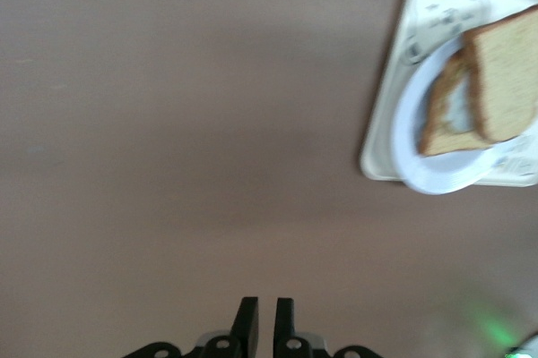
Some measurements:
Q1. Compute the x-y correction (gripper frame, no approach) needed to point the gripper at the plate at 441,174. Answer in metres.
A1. right: 0.235, then up: 0.070

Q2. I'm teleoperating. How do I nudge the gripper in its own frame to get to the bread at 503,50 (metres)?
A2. right: 0.253, then up: 0.211, then forward: 0.247

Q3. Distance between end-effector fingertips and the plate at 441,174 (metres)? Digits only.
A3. 0.434

